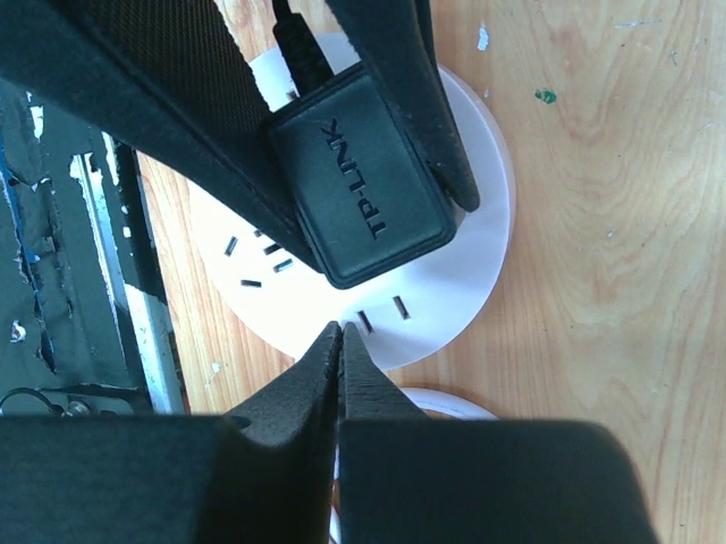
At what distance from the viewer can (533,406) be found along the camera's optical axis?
0.170 meters

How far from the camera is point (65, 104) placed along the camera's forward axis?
6.3 centimetres

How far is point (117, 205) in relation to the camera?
0.207 metres

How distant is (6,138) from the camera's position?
214 millimetres

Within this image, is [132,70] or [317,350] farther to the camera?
[317,350]

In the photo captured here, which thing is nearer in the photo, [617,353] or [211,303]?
[617,353]

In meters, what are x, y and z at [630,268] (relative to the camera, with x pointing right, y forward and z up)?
(0.081, 0.148, 0.001)

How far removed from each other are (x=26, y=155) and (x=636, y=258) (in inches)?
9.69

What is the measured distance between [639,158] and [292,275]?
4.24 inches

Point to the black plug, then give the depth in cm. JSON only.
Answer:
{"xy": [362, 204], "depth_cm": 8.7}

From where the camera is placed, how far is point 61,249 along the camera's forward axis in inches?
8.78

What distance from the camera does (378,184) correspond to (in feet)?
0.279

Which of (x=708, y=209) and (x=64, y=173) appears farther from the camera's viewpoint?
(x=64, y=173)

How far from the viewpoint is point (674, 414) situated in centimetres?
15.5

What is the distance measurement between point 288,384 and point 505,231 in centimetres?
7.2

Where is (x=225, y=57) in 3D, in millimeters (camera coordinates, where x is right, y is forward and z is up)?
(-26, 92, 41)

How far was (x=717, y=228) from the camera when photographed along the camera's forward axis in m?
0.137

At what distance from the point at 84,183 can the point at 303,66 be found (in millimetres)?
163
